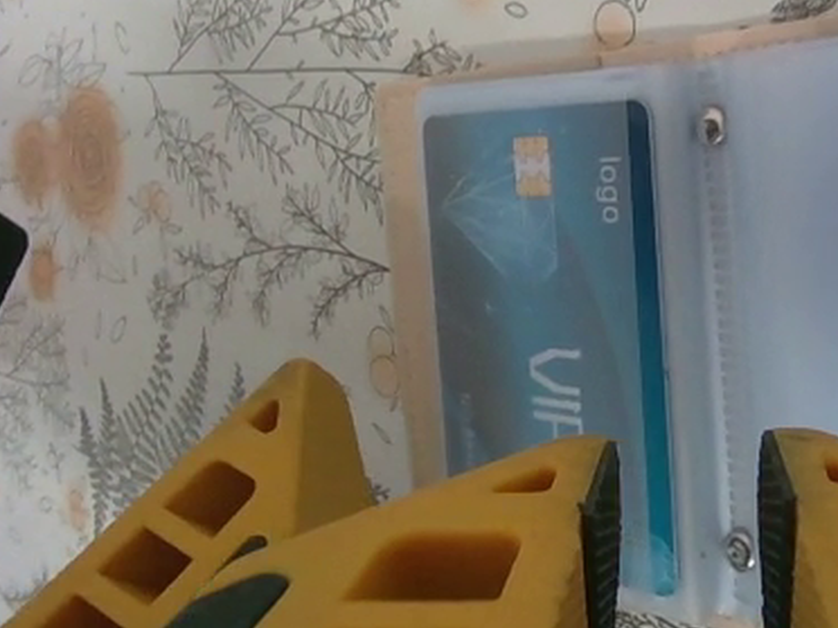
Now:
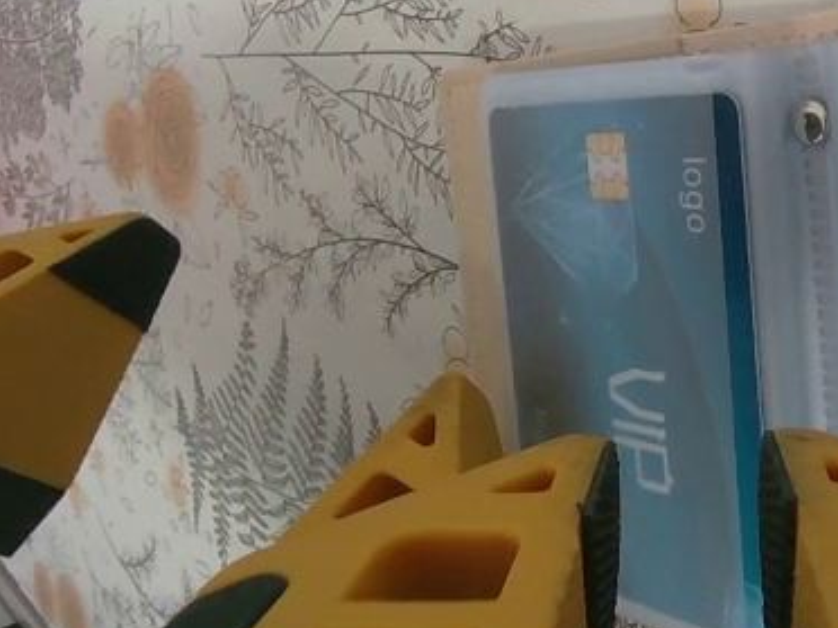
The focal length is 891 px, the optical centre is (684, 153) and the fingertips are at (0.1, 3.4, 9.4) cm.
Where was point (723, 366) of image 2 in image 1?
[633, 342]
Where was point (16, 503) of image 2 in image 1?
out of view
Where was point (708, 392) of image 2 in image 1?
[619, 366]
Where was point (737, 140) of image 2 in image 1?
[648, 142]
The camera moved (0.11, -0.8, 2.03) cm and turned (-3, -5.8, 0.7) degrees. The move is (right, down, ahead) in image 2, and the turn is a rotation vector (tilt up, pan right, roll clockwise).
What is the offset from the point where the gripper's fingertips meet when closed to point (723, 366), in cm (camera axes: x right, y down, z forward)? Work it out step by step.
Same point in image 1: (633, 342)
Lens distortion: small
Corrected for the turn = (633, 342) rotated by (3, 5.8, -0.7) degrees = (725, 294)
Shift in y = 294 - 366 = -72 px
Pixels from centre = 294 - 153 = 141 px
Depth = (focal length × move down - pixels from centre × move ahead) / shift = (891 × (-0.8) - 141 × 2.03) / (-72) = (-712.8 - 286.23) / (-72) = -999.03 / (-72) = 13.9 cm
Right of the camera = (x - centre x) × depth / focal length = (723 - 684) × 13.9 / 891 = 0.6 cm
Down from the camera = (y - centre y) × depth / focal length = (366 - 153) × 13.9 / 891 = 3.3 cm
Offset = (right, down, depth) - fingertips = (0.6, 3.3, 13.9) - (0.1, 3.4, 9.4) = (0.5, -0.1, 4.5) cm
Would closing now pinch that exact spot? no
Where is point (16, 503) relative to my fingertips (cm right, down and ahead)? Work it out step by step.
Same point in image 1: out of view, so can't triangulate
Depth by eye ≈ 19.1 cm
Right of the camera ≈ -14.5 cm
Down from the camera ≈ 7.6 cm
Offset = (right, down, depth) - fingertips = (-14.5, 7.6, 19.1) - (0.1, 3.4, 9.4) = (-14.6, 4.2, 9.7) cm
Would closing now pinch that exact spot? no
